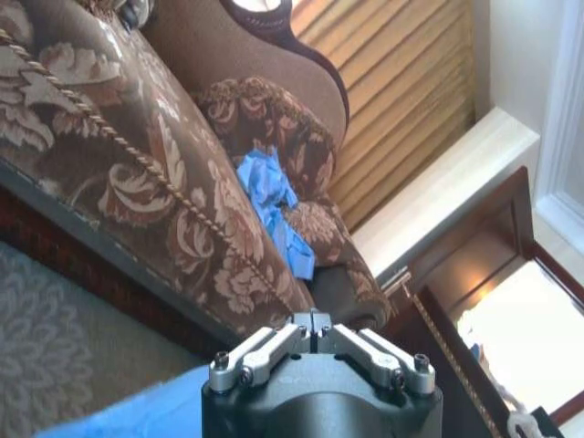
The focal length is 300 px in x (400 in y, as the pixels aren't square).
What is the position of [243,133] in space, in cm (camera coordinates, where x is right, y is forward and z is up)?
(-24.1, 131.6, 29.3)

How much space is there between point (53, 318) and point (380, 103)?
265.7cm

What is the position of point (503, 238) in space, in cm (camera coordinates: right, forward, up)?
(181.9, 260.1, -11.6)

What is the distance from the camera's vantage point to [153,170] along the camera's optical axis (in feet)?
2.082

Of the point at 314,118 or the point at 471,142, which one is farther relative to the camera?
the point at 471,142

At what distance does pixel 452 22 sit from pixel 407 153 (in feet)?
3.207

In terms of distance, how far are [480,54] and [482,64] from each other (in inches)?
2.76

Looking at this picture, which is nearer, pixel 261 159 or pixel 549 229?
pixel 261 159

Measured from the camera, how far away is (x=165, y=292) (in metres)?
0.877

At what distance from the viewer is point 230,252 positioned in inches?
32.27

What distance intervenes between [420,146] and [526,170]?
1052 mm

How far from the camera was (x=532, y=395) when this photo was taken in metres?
2.446

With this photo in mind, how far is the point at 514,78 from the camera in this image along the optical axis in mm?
2356

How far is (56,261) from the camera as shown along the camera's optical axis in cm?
69.7

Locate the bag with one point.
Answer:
(129, 415)

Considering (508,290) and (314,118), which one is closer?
(314,118)

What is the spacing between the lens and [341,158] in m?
2.946

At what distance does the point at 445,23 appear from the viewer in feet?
8.476
